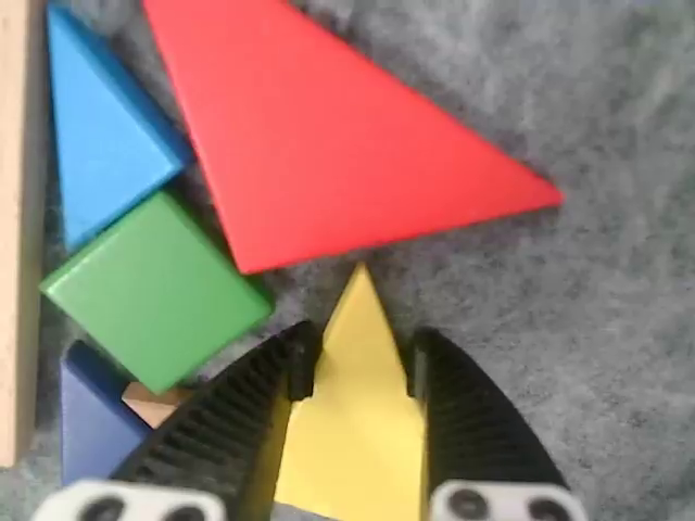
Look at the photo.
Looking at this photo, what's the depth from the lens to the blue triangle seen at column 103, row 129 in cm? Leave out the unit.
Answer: 9
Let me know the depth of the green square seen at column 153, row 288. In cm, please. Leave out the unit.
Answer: 10
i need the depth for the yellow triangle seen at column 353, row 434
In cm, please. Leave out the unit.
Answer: 12
